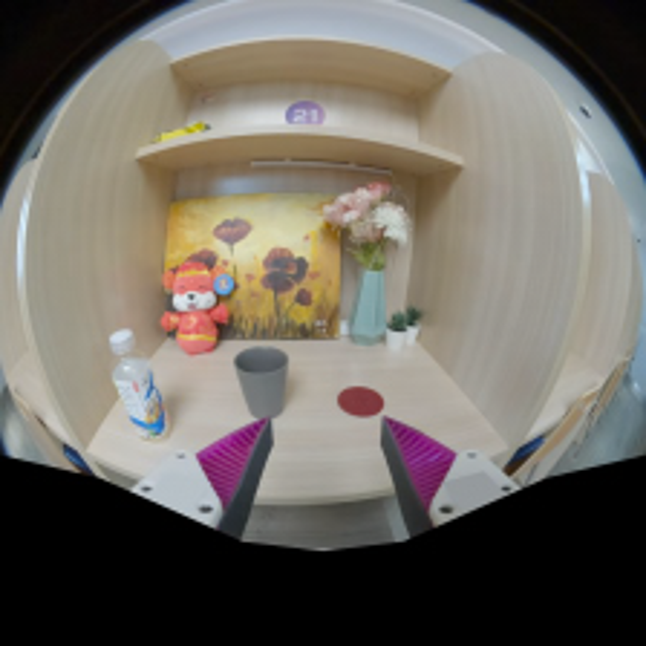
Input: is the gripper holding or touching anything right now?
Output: no, the gripper is open and empty.
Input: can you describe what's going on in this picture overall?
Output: it's a light wooden desk cubicle with a shelf above, seen through a fisheye lens. there's a bottle, a grey cup, a red plush toy, a flower painting, a vase of flowers, small potted plants and a dark red disc on the desk. two gripper fingers with purple ridged insides reach in from the bottom.
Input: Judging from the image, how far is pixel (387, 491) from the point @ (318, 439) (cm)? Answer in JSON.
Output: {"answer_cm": 10.8}
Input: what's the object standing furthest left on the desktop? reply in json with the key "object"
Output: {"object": "plastic bottle with a white cap"}
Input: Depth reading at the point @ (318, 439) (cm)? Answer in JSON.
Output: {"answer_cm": 28.6}
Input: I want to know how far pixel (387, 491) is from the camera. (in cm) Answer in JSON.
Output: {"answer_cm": 21.7}
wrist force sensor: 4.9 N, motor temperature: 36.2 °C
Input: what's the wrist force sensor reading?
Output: the wrist force sensor reads 4.9 N.
